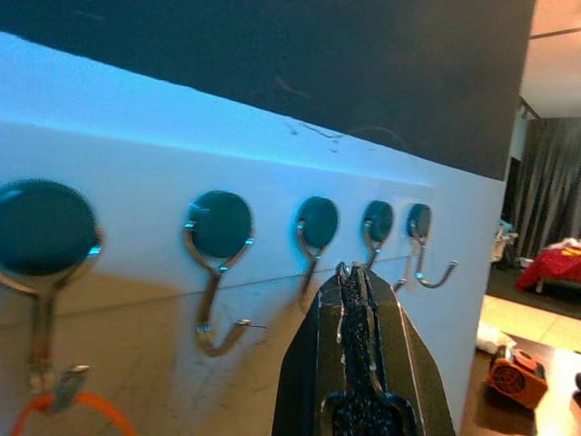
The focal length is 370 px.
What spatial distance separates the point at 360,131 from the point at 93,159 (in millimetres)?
103

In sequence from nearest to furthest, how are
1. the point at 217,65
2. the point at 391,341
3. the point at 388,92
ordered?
1. the point at 391,341
2. the point at 217,65
3. the point at 388,92

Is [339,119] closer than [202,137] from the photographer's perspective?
No

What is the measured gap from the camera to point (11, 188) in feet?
0.216

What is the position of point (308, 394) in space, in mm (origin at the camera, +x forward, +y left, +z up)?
(65, -2, -31)

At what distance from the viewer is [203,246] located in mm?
95

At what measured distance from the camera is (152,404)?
9.9 centimetres

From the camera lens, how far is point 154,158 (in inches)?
3.41

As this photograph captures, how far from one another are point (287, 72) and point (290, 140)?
2.1 cm

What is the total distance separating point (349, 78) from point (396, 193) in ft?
0.196

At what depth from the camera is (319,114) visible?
0.426ft

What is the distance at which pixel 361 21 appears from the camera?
0.141 metres

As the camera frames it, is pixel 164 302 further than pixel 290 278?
No

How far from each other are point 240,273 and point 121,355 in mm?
37

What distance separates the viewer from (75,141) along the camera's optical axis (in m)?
0.074

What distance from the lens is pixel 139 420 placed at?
0.317 ft

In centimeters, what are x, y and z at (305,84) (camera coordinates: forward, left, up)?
(12.3, -0.3, 4.4)

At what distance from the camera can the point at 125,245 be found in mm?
84

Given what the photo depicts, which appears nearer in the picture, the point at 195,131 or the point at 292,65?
the point at 195,131

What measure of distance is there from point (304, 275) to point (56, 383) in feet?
0.257

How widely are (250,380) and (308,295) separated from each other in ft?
0.114

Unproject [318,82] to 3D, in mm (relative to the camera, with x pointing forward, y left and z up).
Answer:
(128, -8, 46)

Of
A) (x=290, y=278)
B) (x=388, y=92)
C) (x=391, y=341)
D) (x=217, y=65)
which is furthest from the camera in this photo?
(x=388, y=92)
